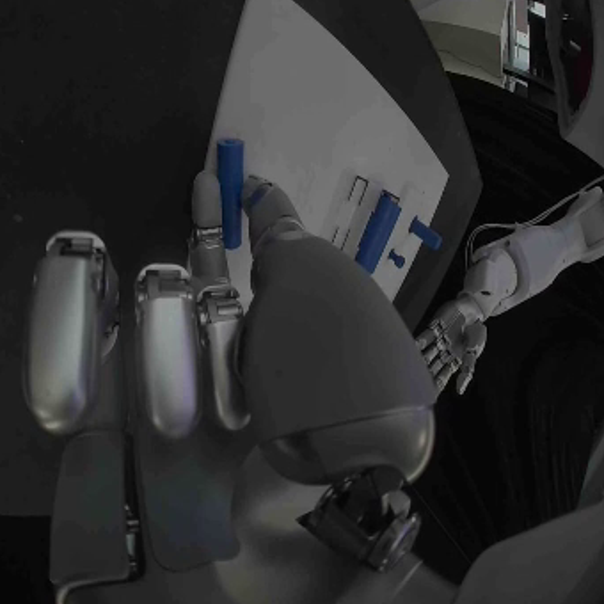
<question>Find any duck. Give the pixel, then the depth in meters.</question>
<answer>I don't see the duck anywhere in the frame.</answer>
